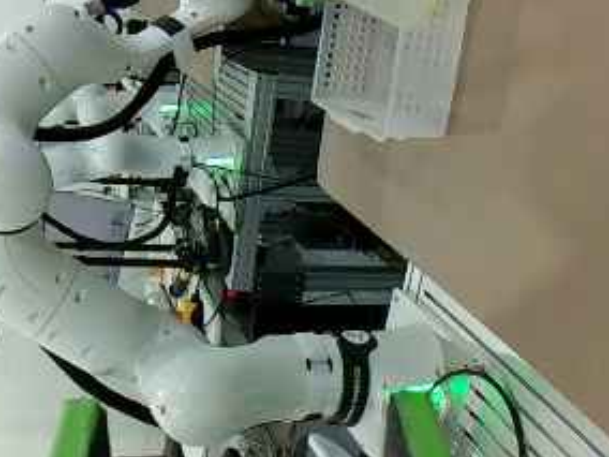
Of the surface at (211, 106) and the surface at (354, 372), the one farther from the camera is the surface at (211, 106).
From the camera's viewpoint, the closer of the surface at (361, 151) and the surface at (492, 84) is the surface at (492, 84).
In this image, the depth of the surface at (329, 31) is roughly 91 centimeters.
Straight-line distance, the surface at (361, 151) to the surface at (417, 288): 22 centimeters.
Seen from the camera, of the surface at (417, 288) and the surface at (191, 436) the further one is the surface at (417, 288).
